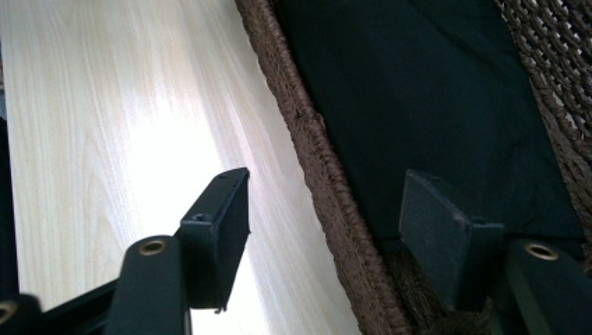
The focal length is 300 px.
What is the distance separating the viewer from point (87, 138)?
0.925ft

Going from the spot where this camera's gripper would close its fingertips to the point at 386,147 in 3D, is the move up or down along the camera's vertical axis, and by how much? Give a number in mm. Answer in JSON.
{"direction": "up", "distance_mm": 24}

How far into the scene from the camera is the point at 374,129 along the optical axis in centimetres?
23.7

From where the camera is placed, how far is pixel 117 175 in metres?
0.271

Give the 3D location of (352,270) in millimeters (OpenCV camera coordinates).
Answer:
(36, 63, 187)

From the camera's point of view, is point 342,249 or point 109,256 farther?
point 109,256

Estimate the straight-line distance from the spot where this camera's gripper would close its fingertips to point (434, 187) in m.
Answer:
0.041

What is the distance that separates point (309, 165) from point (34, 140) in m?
0.263

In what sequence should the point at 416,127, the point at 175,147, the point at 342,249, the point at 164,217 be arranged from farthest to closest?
the point at 175,147 > the point at 164,217 > the point at 416,127 > the point at 342,249

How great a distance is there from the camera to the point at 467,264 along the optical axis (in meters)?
0.070

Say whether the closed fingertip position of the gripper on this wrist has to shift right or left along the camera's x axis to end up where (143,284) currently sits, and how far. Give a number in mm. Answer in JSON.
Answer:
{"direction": "left", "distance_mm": 37}

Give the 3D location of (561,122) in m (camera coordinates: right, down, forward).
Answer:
(0.248, -0.043, 0.279)

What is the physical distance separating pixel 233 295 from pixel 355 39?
0.237 metres

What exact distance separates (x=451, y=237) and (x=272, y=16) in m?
0.156

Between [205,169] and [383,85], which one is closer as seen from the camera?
[383,85]

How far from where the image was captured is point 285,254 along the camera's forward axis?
24.9 centimetres

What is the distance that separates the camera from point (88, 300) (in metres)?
0.061

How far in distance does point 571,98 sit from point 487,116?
122 mm

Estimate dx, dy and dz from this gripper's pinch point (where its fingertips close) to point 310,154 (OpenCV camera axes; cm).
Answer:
(0.1, -1.7, 7.7)

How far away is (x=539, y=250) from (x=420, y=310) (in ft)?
0.604

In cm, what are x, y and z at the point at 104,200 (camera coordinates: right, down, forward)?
(-16.7, 2.8, 26.3)

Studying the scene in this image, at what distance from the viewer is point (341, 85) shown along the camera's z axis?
25.3cm

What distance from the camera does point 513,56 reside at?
27.8 cm

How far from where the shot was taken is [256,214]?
0.260 metres

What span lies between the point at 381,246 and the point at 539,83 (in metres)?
0.238

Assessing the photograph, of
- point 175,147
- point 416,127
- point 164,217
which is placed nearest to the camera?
point 416,127

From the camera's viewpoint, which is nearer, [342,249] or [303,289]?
[342,249]
